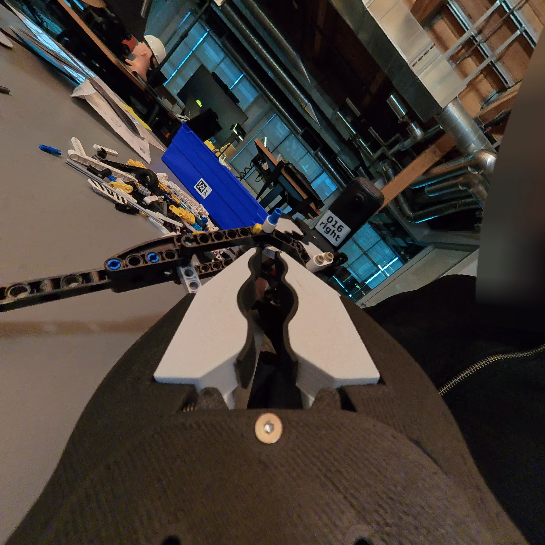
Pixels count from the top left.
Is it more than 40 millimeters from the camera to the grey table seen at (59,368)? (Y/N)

Y

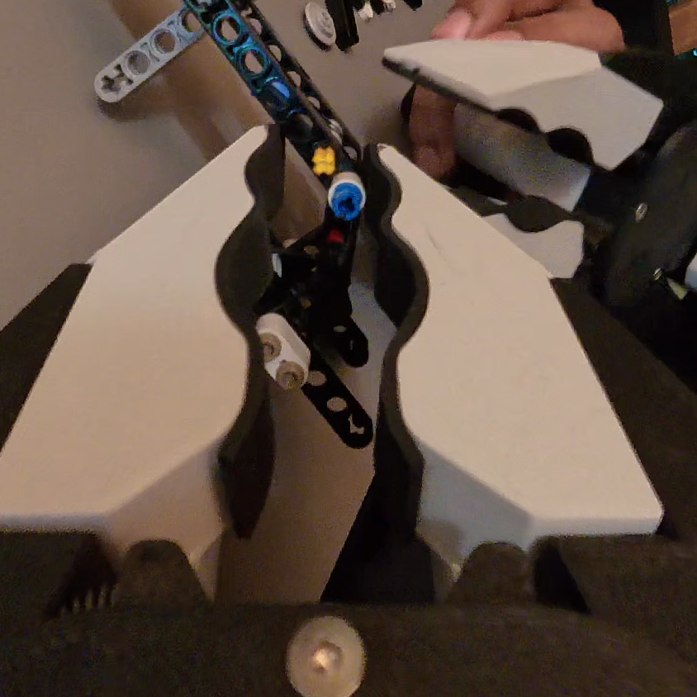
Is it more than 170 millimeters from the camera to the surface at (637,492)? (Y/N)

N

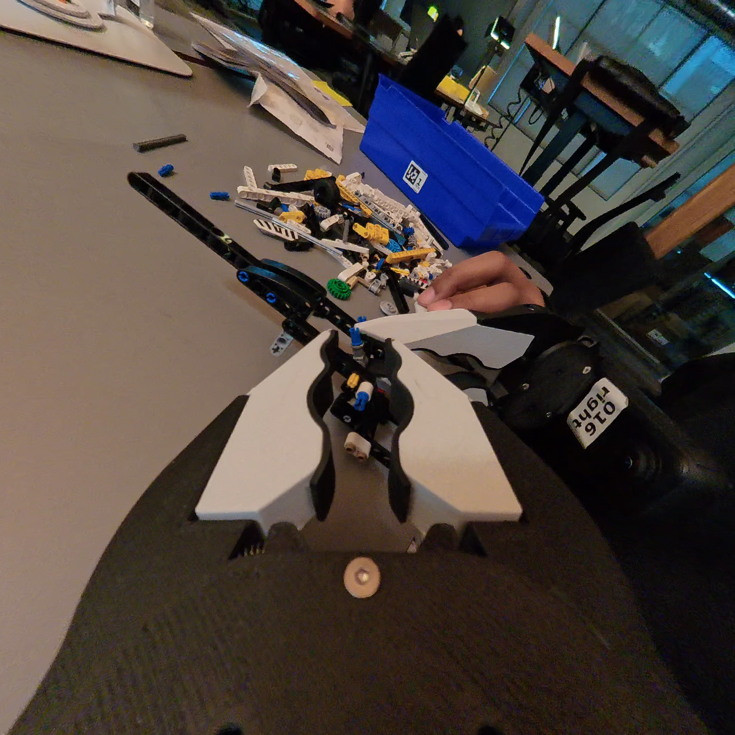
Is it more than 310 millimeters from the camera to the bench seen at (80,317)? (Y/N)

N

